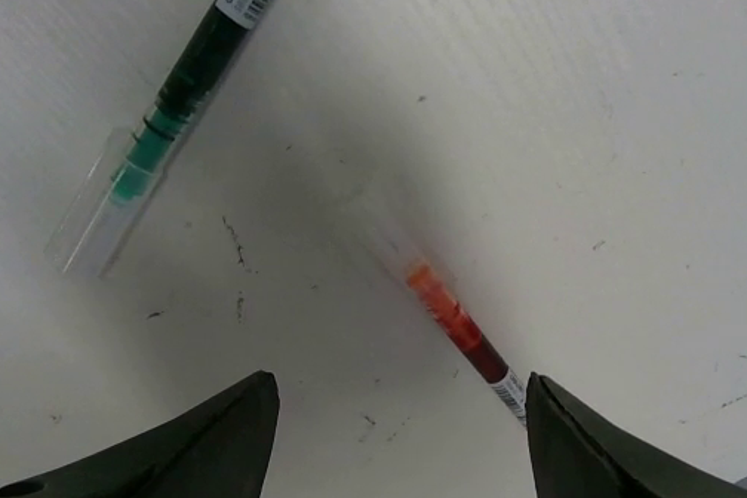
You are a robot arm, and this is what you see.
How far does the pen @ (117, 190) sit to either side of the jaws? 0.076 m left.
If the gripper moves 0.06 m in the direction it points, is it still short of the pen @ (117, 190), or not? No.
